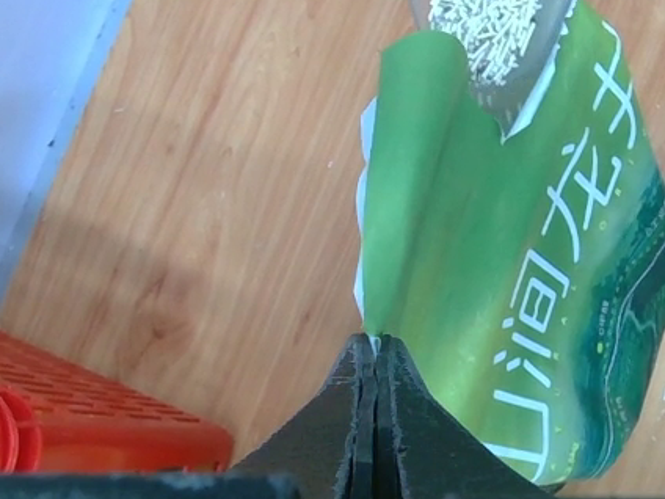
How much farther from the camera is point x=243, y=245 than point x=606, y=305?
233 millimetres.
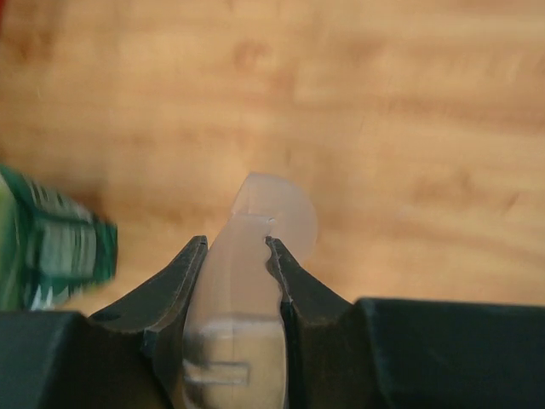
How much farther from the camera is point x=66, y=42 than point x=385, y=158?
82 millimetres.
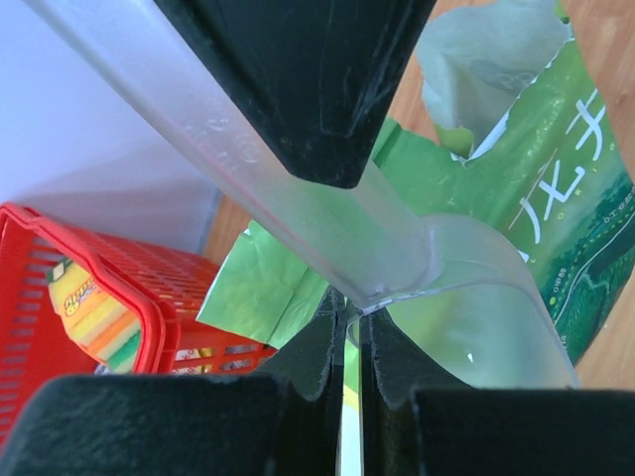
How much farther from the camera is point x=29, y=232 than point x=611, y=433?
468 millimetres.
